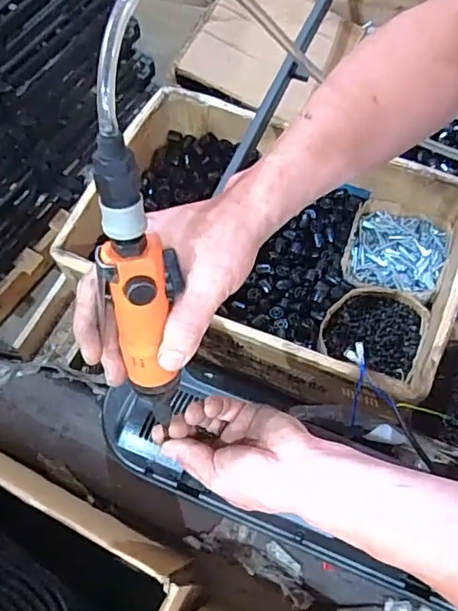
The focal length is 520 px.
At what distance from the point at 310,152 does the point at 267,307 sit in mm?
408

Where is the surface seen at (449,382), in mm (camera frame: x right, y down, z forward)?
(328, 115, 758)

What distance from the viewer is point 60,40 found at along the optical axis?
1591 mm

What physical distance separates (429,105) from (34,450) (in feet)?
1.719

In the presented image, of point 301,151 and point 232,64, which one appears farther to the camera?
point 232,64

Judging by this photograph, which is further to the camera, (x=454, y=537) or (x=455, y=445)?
(x=455, y=445)

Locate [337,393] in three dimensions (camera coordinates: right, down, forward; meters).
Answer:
(0.142, 0.116, 0.672)

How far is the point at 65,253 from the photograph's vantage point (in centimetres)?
69.8

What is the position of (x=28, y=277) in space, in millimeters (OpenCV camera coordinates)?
(-616, -86, 1626)

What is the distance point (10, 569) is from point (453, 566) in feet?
1.169

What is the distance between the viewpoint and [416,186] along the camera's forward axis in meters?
0.777

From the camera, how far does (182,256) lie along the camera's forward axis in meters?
0.352

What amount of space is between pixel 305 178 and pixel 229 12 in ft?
2.301

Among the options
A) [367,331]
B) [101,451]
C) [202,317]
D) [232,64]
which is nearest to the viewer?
[202,317]

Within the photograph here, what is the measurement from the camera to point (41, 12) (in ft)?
4.949

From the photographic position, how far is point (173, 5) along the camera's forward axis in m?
1.093

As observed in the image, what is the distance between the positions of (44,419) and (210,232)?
35.5 cm

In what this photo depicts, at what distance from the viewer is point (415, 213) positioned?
0.829 m

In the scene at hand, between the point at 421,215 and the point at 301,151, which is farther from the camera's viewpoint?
the point at 421,215

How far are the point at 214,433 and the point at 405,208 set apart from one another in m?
0.532

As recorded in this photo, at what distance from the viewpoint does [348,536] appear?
39.7cm

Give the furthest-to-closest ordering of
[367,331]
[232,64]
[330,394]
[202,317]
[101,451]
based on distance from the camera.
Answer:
[232,64] > [367,331] > [330,394] > [101,451] > [202,317]

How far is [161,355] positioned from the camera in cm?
35.7
